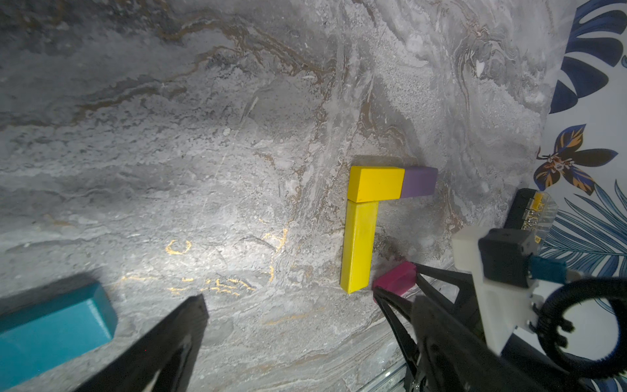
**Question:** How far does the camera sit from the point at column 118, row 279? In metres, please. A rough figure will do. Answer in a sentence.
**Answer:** It's roughly 0.13 metres from the lens.

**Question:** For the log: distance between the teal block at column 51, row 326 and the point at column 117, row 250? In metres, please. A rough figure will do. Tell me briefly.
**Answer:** Approximately 0.04 metres.

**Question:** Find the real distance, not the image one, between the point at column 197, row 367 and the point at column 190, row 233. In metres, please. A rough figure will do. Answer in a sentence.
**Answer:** My estimate is 0.10 metres.

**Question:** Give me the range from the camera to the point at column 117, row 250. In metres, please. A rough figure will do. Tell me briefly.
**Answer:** About 0.13 metres.

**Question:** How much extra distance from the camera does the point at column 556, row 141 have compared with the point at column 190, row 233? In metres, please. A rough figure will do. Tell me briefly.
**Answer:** By about 0.32 metres.

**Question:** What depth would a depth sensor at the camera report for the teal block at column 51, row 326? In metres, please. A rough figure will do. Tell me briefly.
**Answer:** Close to 0.11 metres.

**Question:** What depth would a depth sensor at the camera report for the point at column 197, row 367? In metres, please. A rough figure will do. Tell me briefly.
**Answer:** 0.17 metres.

